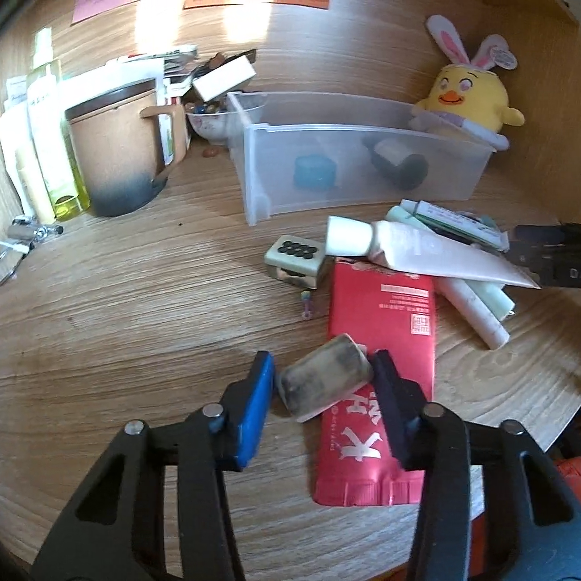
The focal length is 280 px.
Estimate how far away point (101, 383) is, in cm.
10.4
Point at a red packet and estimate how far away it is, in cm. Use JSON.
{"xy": [378, 322], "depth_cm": 13.0}
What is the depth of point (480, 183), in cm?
33.2
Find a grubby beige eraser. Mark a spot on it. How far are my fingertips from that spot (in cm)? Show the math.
Where the fingertips would meet: pixel (323, 360), depth ≈ 13.1 cm
Grubby beige eraser: pixel (324, 381), depth ≈ 10.9 cm
Ahead = object depth − fingertip depth = 10.9 − 13.1 = -2.2 cm
Right of the fingertips ≈ 0.0 cm
Down from the fingertips ≈ 0.4 cm
Distance = √(ahead² + right² + down²) = √((-2.2)² + 0.0² + 0.4²) = 2.2 cm
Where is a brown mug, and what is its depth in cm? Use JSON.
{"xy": [118, 156], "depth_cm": 15.4}
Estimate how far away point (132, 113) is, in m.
0.14
